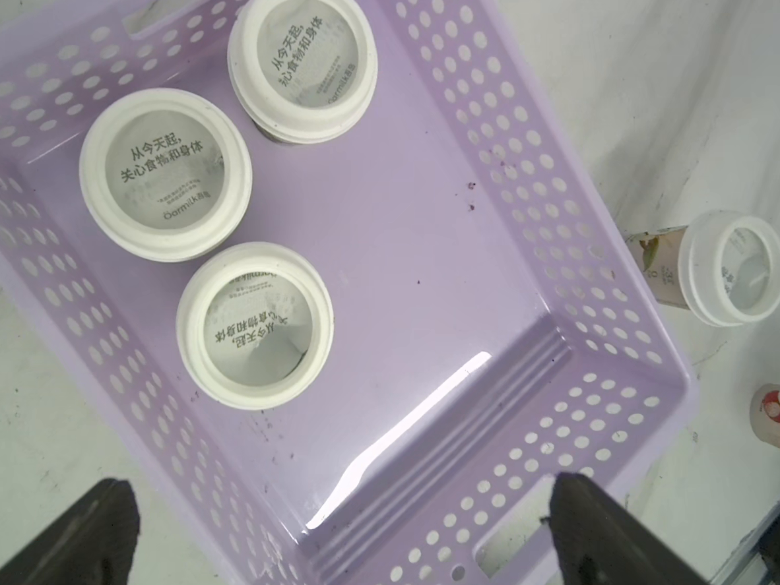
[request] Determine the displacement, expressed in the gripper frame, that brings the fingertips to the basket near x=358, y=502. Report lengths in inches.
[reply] Go 0.8 inches to the right, 7.2 inches down and 4.8 inches forward.
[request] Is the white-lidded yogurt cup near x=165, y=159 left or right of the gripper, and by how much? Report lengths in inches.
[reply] 2.7 inches to the left or so.
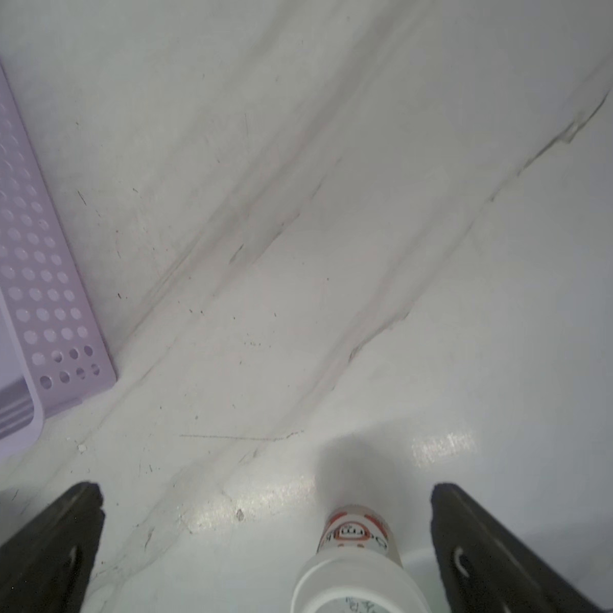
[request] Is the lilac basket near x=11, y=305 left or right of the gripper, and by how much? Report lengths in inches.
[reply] 6.3 inches to the left or so.
